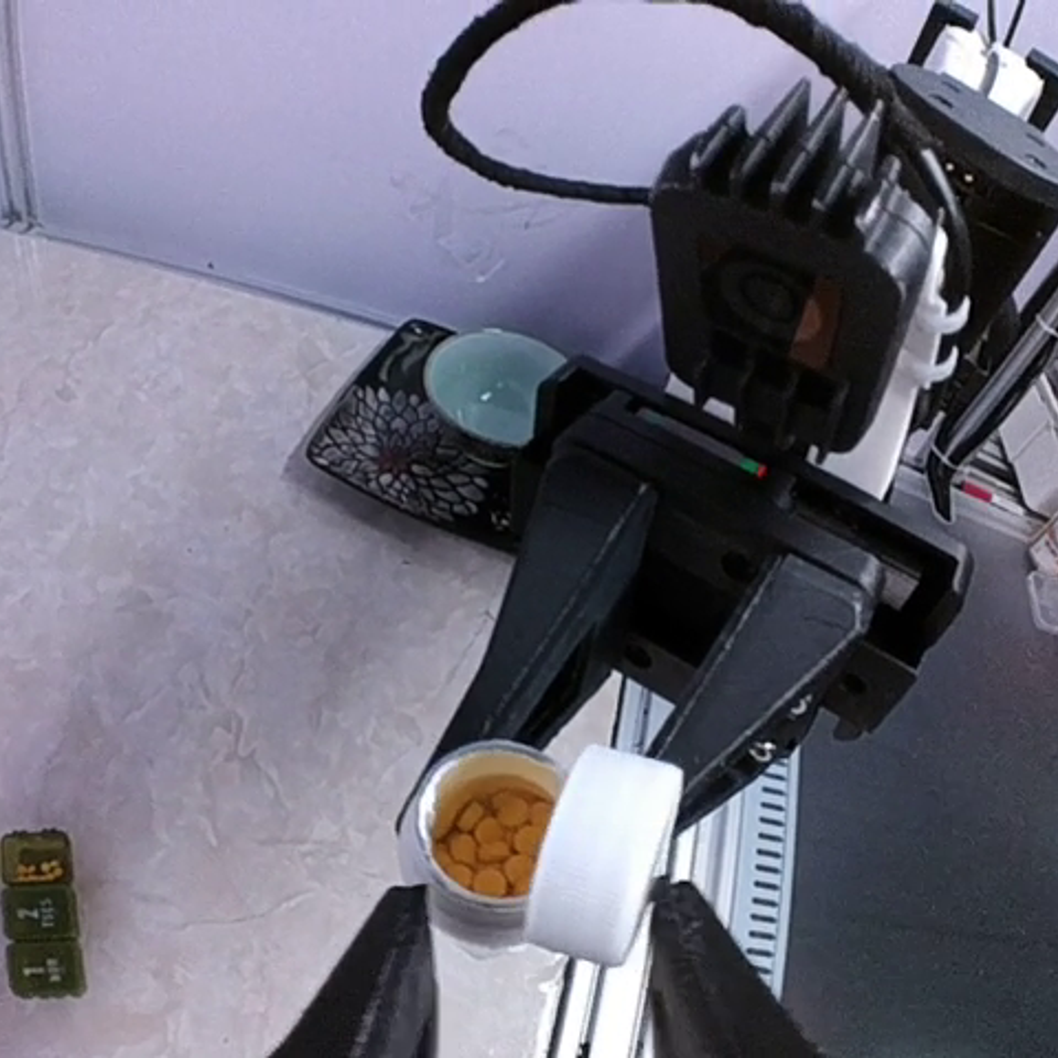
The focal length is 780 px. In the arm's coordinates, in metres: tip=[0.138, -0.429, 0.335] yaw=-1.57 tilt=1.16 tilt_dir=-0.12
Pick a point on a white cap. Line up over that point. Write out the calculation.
White cap: pixel (613, 814)
Going straight down, the gripper lands at: (540, 915)
Error right in the image ≈ 0.004 m
Error up in the image ≈ 0.009 m
Image right, in the arm's axes = (cos(yaw), sin(yaw)) = (cos(-1.57), sin(-1.57)) = (0.001, -1.000)
Image up, in the arm's axes = (-sin(yaw), cos(yaw)) = (1.000, 0.001)
Move = error right × image right + error up × image up = 0.004 × (0.001, -1.000) + 0.009 × (1.000, 0.001) = (0.009, -0.004) m
Goal = tip + move = (0.138, -0.429) + (0.009, -0.004) = (0.147, -0.433) m
Distance to move = √(0.009² + (-0.004)²) = 0.010 m
Lined up already (within 0.02 m)? 0.010 < 0.02, so yes
